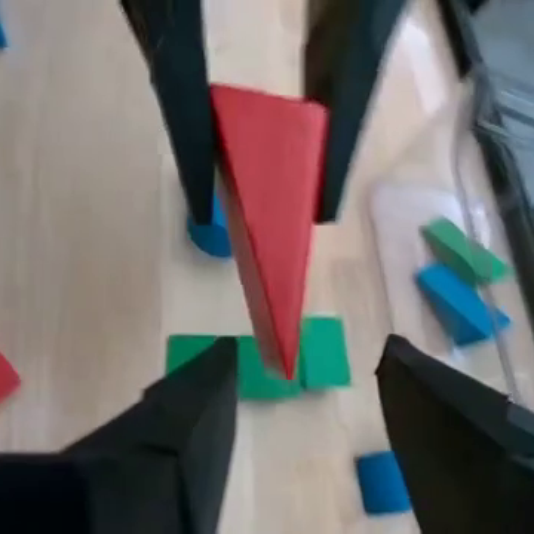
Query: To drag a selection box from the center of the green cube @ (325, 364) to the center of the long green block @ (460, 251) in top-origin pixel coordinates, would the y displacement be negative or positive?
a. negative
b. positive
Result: a.
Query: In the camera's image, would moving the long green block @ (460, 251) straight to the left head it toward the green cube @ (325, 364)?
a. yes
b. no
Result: a.
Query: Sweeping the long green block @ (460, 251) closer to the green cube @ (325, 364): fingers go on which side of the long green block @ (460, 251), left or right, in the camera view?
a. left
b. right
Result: b.
